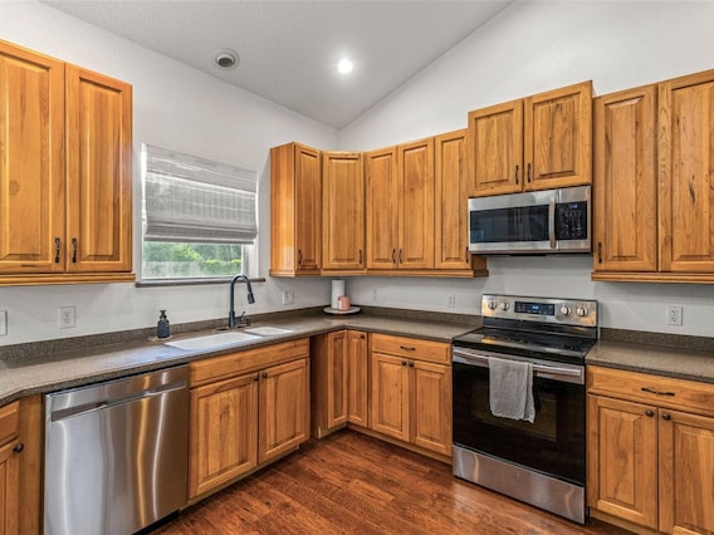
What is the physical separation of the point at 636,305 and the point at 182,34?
11.3ft

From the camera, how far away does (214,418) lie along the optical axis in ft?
7.50

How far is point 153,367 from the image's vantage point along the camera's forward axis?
2001mm

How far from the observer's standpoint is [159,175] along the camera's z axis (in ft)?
8.67

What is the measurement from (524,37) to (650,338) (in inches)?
92.8

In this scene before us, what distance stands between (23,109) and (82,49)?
0.74 metres

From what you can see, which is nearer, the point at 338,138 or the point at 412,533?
the point at 412,533

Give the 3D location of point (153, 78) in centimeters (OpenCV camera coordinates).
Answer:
(-137, -128, 260)

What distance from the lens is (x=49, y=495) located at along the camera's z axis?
1664 millimetres

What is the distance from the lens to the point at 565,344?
93.8 inches

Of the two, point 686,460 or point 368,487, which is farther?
point 368,487

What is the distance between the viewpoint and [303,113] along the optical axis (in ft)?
12.0

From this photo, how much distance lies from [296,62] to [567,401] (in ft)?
9.88

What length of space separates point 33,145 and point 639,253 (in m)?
3.24

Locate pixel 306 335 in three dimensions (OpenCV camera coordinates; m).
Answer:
(-0.38, 0.51, 2.86)

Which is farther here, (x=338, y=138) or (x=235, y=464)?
(x=338, y=138)

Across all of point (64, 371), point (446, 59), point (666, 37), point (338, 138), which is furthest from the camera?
point (338, 138)

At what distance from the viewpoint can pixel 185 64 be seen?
2.77 meters

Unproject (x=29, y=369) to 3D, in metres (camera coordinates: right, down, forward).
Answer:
(-1.56, 0.49, 1.83)

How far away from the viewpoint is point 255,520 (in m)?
2.16

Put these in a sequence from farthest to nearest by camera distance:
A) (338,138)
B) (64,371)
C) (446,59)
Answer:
1. (338,138)
2. (446,59)
3. (64,371)

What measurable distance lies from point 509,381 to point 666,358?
32.8 inches

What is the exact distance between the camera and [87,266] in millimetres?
1993
